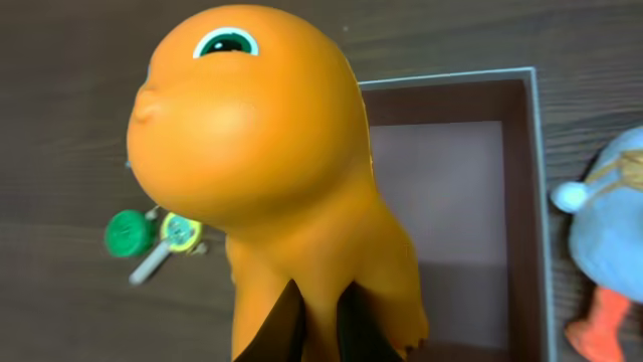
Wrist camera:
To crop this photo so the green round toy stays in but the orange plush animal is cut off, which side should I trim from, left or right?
Right

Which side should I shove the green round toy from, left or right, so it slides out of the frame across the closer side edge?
Right

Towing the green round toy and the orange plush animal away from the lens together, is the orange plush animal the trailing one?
Yes

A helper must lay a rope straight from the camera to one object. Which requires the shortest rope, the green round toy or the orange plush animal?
The orange plush animal

